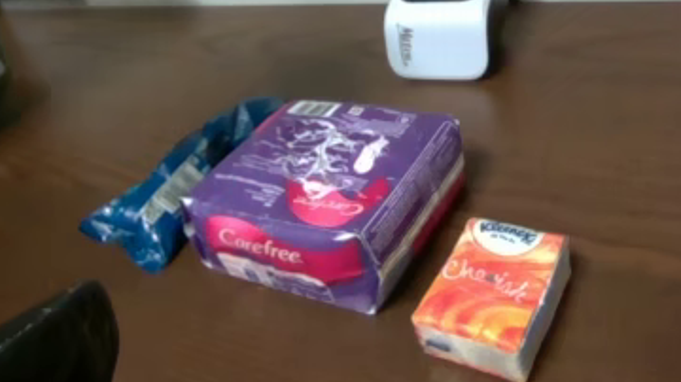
<question>In the image, going from the blue packet to the orange box at (483, 314), is the direction up or down? Format: JSON</question>
<answer>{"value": "down"}</answer>
<question>Is the orange box at (483, 314) narrow enough for gripper fingers that max out at 20 millimetres? Format: JSON</question>
<answer>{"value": false}</answer>
<question>To get to the orange box at (483, 314), must the blue packet move right or left in the picture? Format: JSON</question>
<answer>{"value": "right"}</answer>
<question>If someone dragged the barcode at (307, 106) to the orange box at (483, 314), would that drag bring the object closer to the camera or farther from it? Format: JSON</question>
<answer>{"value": "closer"}</answer>
<question>To put the orange box at (483, 314) where the barcode is, should it go right or left in the photo? Format: JSON</question>
<answer>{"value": "left"}</answer>
<question>The barcode stays where it is. Does the orange box at (483, 314) need to move up or down in the image to get there? Format: JSON</question>
<answer>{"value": "up"}</answer>
